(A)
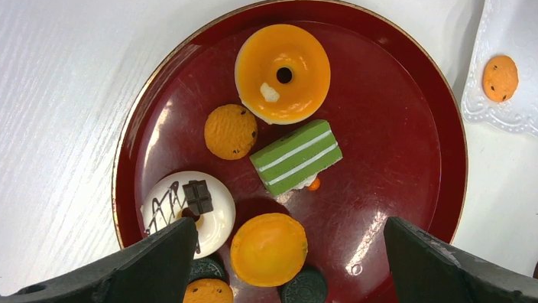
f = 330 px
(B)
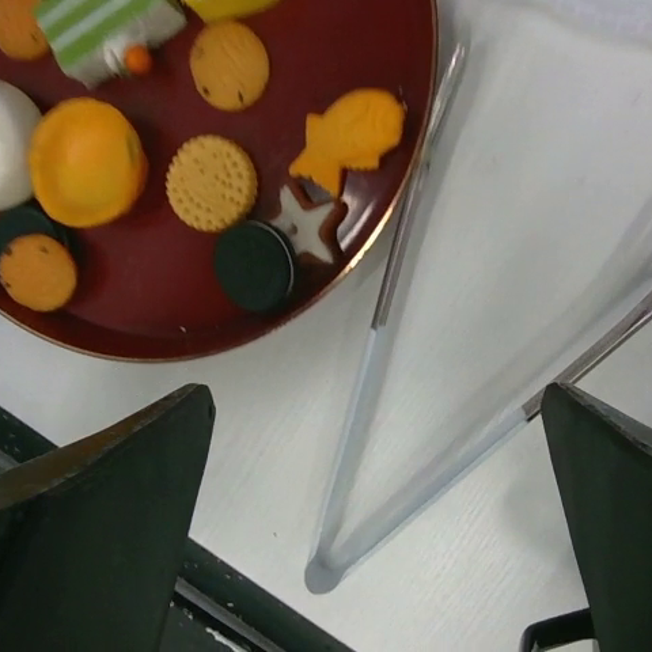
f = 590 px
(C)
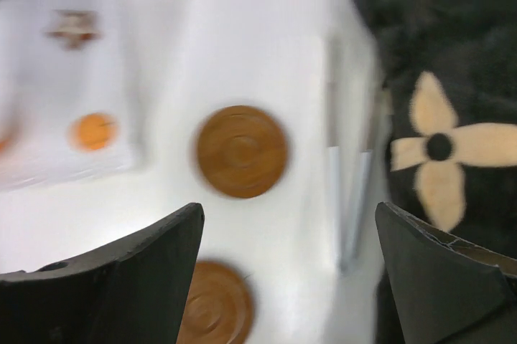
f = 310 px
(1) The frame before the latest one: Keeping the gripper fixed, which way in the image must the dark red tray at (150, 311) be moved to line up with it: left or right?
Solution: right
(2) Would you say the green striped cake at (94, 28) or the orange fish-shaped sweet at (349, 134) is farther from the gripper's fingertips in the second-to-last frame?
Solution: green striped cake
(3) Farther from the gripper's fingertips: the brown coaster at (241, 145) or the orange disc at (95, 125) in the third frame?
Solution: orange disc
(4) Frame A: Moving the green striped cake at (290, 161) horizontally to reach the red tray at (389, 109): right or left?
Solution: right
